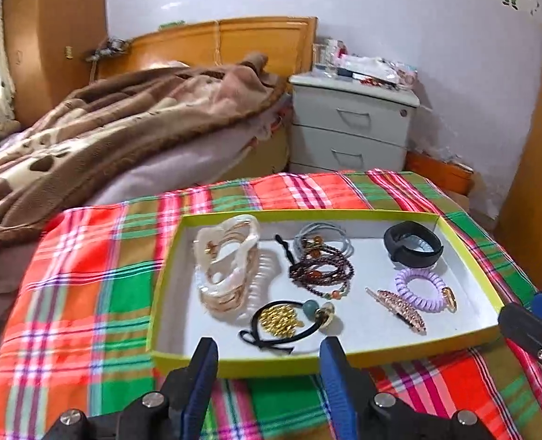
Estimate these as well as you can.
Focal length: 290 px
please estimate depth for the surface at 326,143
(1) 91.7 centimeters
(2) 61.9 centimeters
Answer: (1) 91.7 centimeters
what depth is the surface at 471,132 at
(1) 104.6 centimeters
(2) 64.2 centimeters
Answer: (1) 104.6 centimeters
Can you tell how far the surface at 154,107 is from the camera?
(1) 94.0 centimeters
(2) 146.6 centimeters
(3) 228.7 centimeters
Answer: (1) 94.0 centimeters
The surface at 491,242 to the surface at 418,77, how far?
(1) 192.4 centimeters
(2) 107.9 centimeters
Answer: (2) 107.9 centimeters
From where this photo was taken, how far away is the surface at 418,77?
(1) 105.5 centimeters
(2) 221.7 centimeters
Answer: (1) 105.5 centimeters
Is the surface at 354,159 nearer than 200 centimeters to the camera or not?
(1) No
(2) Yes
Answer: (2) Yes
